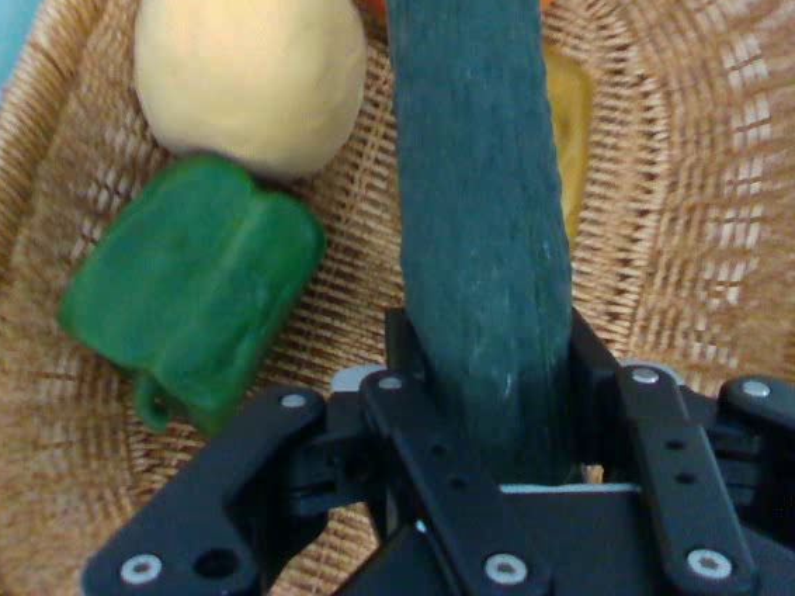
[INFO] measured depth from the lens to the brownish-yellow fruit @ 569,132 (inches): 11
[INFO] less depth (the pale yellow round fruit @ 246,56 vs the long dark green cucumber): long dark green cucumber
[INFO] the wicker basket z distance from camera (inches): 11
